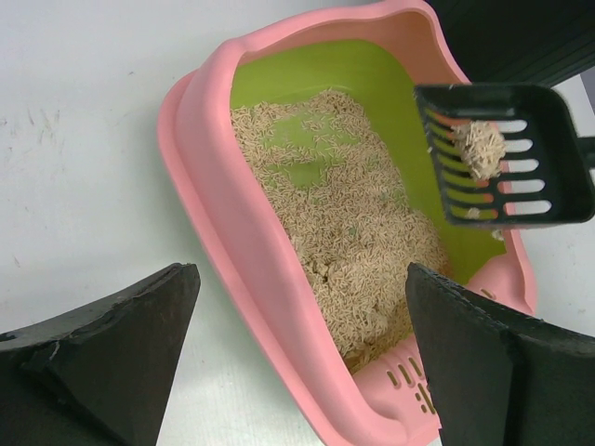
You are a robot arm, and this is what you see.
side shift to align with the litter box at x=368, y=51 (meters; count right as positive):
+0.069
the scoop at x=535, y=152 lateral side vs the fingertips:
right
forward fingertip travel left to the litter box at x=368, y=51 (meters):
0.294
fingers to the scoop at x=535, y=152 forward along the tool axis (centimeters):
11.5
